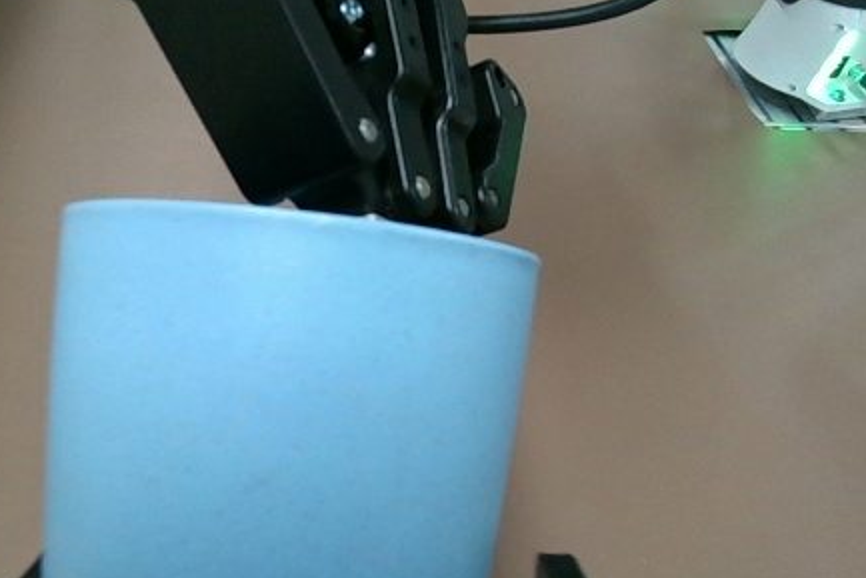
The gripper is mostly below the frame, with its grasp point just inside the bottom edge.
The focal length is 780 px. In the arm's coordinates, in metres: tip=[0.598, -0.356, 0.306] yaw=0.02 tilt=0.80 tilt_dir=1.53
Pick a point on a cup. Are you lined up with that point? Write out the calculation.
Cup: pixel (287, 467)
Going straight down, the gripper lands at: (313, 567)
Offset right in the image ≈ -0.004 m
Offset up in the image ≈ -0.010 m (measured parallel to the ground, though from here the point appears above the landing spot)
Image right, in the arm's axes = (cos(yaw), sin(yaw)) = (cos(0.02), sin(0.02)) = (1.000, 0.020)
Image up, in the arm's axes = (-sin(yaw), cos(yaw)) = (-0.020, 1.000)
Move = offset right × image right + offset up × image up = -0.004 × (1.000, 0.020) + (-0.010) × (-0.020, 1.000) = (-0.004, -0.010) m
Goal = tip + move = (0.598, -0.356) + (-0.004, -0.010) = (0.594, -0.366) m
Distance to move = √((-0.004)² + (-0.010)²) = 0.011 m
Lined up (within 0.02 m)? 0.011 < 0.02, so yes
